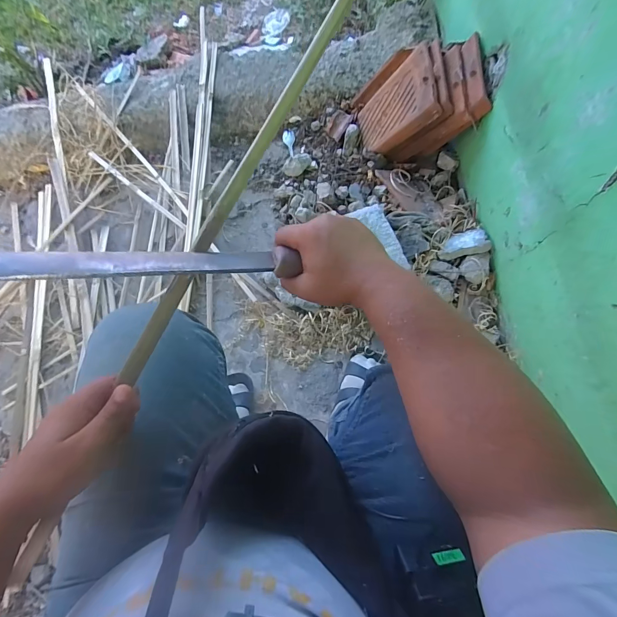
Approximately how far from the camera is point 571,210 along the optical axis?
0.55m

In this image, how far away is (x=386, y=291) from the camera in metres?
0.30

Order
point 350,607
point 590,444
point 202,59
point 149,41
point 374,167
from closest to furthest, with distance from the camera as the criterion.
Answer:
point 350,607 → point 590,444 → point 374,167 → point 202,59 → point 149,41

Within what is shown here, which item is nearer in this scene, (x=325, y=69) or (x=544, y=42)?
(x=544, y=42)

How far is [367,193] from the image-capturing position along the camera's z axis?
92.1 centimetres

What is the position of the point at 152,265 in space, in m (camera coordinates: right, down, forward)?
(-0.144, -0.039, 0.316)

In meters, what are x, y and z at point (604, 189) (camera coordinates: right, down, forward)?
(0.418, -0.168, 0.481)

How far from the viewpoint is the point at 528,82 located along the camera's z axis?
618 mm

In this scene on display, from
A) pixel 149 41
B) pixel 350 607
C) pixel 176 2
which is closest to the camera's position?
pixel 350 607

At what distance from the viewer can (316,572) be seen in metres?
0.29

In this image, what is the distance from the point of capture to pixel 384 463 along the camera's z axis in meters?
0.34

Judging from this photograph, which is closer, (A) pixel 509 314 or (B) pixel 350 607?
(B) pixel 350 607

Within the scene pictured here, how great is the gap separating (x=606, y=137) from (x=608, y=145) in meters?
0.01

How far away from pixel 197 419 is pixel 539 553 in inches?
13.04

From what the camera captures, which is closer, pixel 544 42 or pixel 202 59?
pixel 544 42

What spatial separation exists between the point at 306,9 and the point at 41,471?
207.3 cm

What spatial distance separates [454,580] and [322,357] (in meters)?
0.55

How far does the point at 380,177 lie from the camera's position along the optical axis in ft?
3.00

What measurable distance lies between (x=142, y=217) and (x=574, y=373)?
1.05 metres

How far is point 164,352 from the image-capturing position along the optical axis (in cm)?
39.4

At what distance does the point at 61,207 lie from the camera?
0.93 metres

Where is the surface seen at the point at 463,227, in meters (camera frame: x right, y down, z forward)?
(0.379, -0.197, 0.832)

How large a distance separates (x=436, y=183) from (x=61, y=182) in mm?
1019
